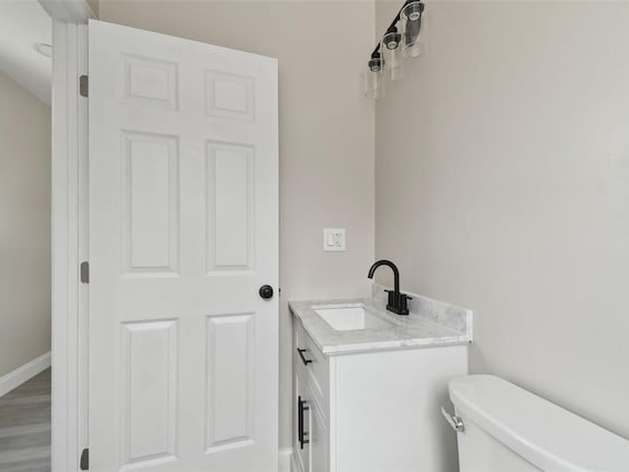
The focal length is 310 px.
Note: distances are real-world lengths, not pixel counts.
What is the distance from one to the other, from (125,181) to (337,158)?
1021 millimetres

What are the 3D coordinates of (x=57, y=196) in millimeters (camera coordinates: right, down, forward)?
(-1034, -158, 1259)

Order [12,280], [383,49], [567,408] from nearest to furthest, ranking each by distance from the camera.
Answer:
[567,408], [383,49], [12,280]

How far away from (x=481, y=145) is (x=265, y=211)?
3.03ft

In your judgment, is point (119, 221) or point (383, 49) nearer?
point (119, 221)

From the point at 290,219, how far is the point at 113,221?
2.57 ft

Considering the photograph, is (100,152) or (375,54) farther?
(375,54)

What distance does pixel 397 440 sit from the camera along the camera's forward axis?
0.95 metres

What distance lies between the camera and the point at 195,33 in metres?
1.53

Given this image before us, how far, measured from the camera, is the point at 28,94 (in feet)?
9.04

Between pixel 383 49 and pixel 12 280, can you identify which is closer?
pixel 383 49

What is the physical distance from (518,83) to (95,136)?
1.50 metres

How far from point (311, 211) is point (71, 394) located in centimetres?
131

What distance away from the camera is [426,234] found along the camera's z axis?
127cm

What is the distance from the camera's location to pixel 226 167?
140 cm

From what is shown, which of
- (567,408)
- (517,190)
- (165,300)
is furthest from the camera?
(165,300)

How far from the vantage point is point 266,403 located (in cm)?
144

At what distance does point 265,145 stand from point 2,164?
2.43m

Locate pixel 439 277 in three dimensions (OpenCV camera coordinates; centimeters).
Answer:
(49, 16, 119)

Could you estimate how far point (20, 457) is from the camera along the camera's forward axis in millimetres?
1748

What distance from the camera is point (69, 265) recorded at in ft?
4.15

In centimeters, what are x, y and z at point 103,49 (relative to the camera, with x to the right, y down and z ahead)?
(-85, -75, 126)

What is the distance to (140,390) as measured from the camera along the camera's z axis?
1297 mm
